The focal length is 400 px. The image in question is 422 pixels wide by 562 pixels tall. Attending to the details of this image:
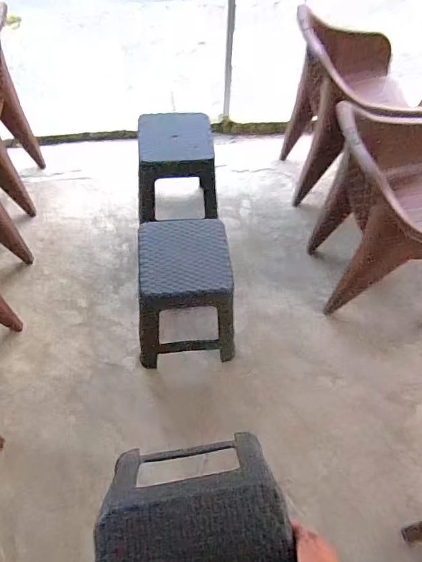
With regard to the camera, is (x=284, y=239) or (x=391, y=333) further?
(x=284, y=239)

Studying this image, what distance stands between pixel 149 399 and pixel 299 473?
569mm

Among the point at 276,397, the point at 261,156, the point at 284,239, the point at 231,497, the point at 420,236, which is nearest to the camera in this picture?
the point at 231,497

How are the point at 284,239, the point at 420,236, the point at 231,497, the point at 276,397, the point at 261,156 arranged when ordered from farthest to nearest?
1. the point at 261,156
2. the point at 284,239
3. the point at 276,397
4. the point at 420,236
5. the point at 231,497

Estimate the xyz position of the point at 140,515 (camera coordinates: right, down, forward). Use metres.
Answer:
(-0.103, 0.342, 0.591)

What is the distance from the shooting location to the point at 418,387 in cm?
152.2

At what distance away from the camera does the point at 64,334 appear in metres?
1.579

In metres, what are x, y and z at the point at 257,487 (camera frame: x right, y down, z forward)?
(0.071, 0.313, 0.613)

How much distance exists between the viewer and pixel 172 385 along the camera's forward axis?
147.2 cm

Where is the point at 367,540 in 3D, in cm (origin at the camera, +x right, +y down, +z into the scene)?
(48.4, 80.3, 125.1)

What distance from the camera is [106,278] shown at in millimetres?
1731

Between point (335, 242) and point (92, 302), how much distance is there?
3.358 ft

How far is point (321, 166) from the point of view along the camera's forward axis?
5.785 ft

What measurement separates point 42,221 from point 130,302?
58.3 cm

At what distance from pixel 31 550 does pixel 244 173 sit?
69.36 inches

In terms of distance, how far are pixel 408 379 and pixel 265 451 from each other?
626mm

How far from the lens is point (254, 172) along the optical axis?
2.090 metres

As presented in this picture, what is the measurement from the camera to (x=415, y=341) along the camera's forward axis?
5.268 ft

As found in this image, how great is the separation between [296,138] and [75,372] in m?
1.494

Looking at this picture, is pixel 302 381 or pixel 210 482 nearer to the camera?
pixel 210 482

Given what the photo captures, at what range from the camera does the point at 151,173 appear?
1.559 m

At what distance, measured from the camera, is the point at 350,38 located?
70.40 inches

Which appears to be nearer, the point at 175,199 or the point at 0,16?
the point at 0,16
